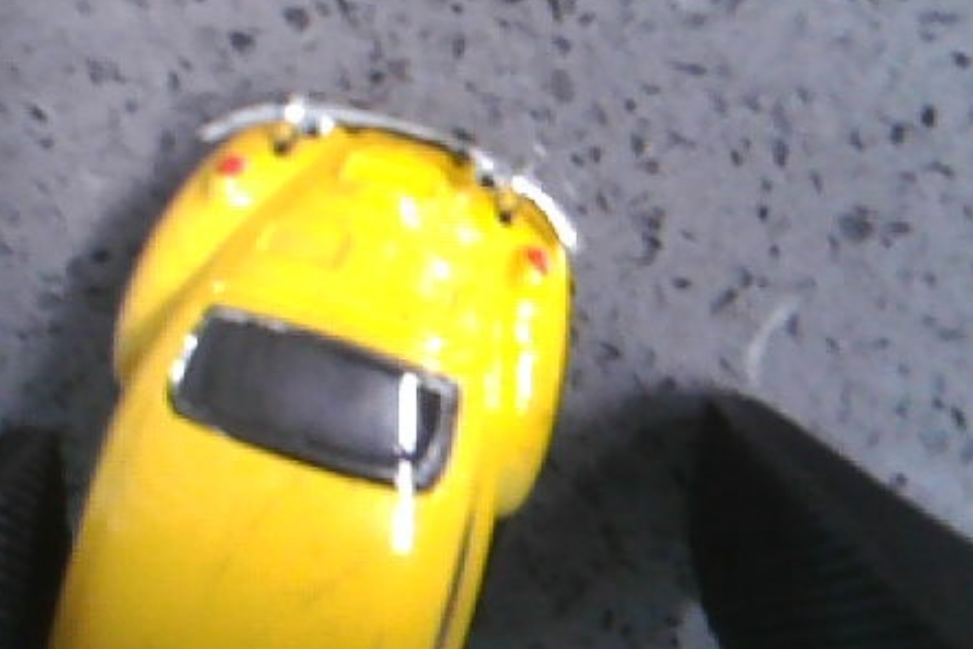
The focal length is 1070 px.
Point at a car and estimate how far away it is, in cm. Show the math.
Pixel: (345, 321)
Edges: (109, 423), (517, 510)
Size in pixels = sqrt((517 - 109)^2 + (510 - 423)^2) = 417 px
Physical size ≈ 4.2 cm
Depth = focal length * physical size / size in pixels = 1070 * 4.2 / 417 = 10.8 cm
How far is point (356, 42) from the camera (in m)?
0.123
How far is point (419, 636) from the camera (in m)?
0.097
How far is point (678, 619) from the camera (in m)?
0.132
